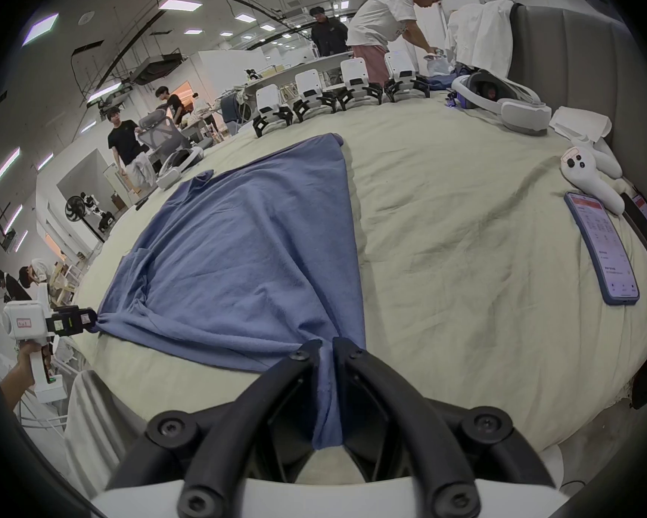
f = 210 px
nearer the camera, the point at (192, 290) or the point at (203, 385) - The point at (203, 385).
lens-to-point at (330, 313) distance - 16.1cm.
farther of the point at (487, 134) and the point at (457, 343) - The point at (487, 134).
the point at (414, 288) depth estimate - 16.0cm.
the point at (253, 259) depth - 23.4cm.
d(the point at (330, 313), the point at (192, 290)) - 18.7cm.
